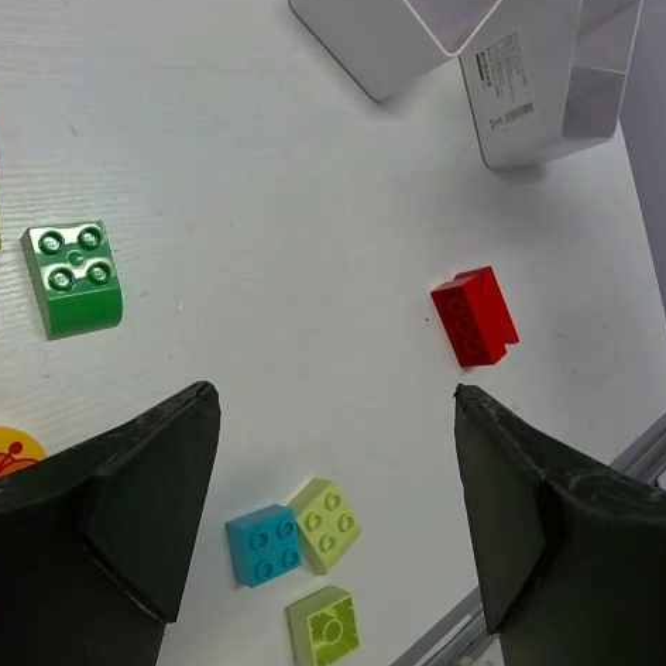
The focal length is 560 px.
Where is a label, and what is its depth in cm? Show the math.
Position in the image: (508, 102)
Opposite edges: (493, 45), (511, 124)
Span in pixels = sqrt((511 - 493)**2 + (124 - 45)**2) = 81 px
Physical span ~ 6.4 cm
Depth = focal length * physical span / span in pixels = 560 * 6.4 / 81 = 44.2 cm
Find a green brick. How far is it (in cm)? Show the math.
Position in the image: (69, 257)
Opposite edges: (61, 226), (87, 330)
Span in pixels = sqrt((87 - 61)**2 + (330 - 226)**2) = 107 px
Physical span ~ 4.7 cm
Depth = focal length * physical span / span in pixels = 560 * 4.7 / 107 = 24.6 cm
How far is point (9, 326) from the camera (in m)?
0.24
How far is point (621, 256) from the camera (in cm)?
61.2
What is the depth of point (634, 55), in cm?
66.8
